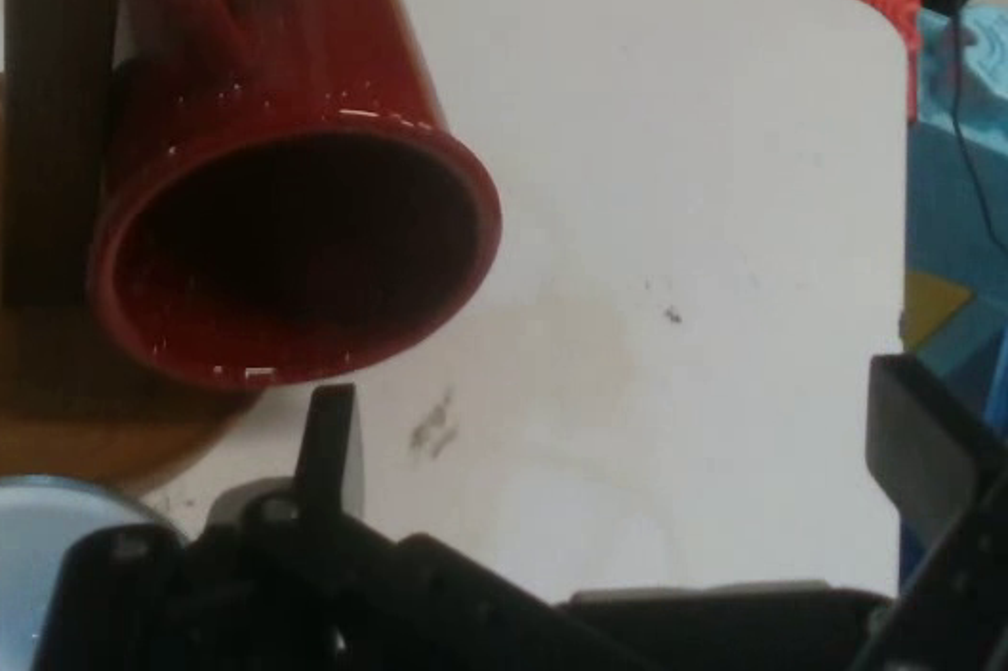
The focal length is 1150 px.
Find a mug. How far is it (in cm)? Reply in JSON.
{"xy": [298, 222], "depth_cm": 33.3}
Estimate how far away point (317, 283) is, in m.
0.32
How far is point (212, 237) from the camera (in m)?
0.32
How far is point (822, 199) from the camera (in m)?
0.47
